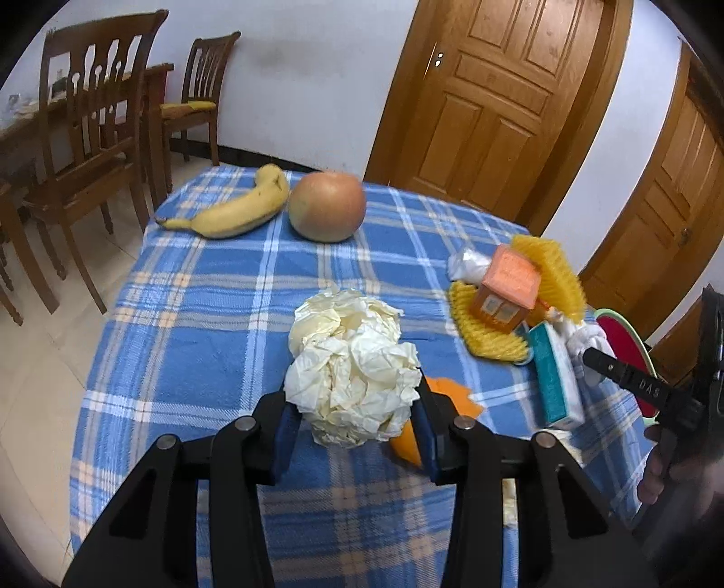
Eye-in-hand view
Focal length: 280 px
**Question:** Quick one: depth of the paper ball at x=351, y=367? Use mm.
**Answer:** It's roughly 94 millimetres from the lens.

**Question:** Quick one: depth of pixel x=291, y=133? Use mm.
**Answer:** It's roughly 1323 millimetres from the lens.

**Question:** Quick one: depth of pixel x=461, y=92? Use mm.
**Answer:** It's roughly 1089 millimetres from the lens.

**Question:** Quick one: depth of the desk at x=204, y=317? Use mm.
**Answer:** It's roughly 168 millimetres from the lens.

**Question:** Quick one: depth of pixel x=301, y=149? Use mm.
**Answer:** It's roughly 1377 millimetres from the lens.

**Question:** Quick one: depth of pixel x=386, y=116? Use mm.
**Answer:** It's roughly 1117 millimetres from the lens.

